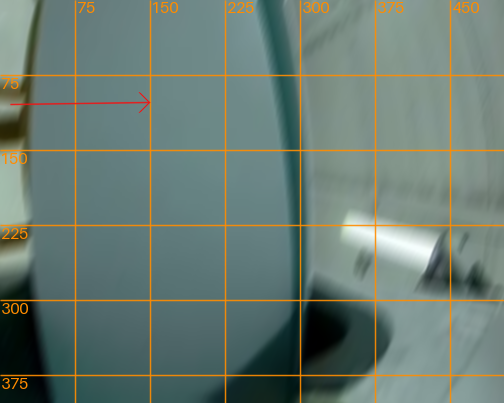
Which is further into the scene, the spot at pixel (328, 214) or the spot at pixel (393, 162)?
spot at pixel (328, 214)
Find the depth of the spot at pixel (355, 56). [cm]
267
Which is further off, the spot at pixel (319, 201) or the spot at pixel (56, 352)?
spot at pixel (319, 201)
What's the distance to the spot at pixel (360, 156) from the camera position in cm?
303
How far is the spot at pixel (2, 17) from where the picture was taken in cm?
59
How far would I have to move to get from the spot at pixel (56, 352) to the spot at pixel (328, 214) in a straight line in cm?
383
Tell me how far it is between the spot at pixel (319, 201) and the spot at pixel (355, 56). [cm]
202
